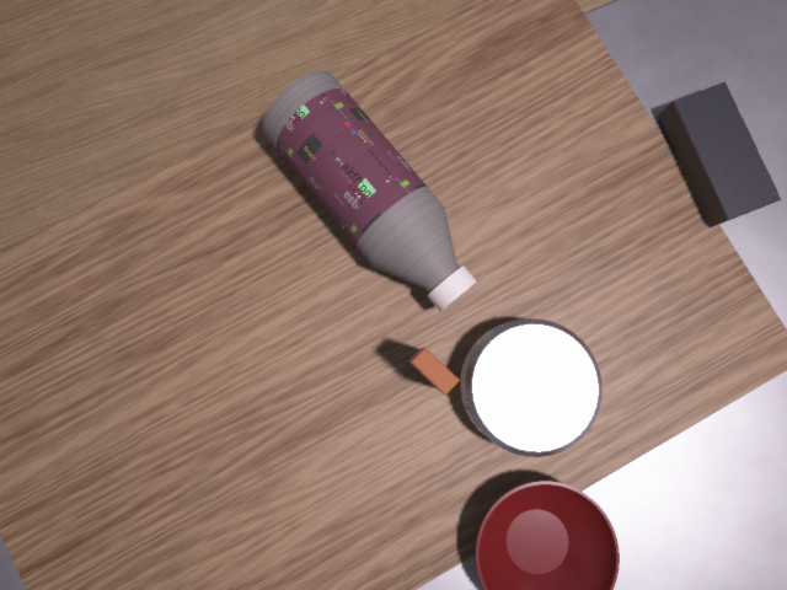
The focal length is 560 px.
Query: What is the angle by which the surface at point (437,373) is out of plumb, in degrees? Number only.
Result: 90
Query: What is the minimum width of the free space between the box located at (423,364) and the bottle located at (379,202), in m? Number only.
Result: 0.026
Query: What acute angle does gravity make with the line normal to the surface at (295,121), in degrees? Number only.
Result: 24
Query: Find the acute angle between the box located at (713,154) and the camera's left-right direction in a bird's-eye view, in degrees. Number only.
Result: 69
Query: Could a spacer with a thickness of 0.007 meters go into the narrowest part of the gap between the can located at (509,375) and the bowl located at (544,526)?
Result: yes
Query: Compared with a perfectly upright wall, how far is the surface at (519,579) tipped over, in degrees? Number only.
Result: 49
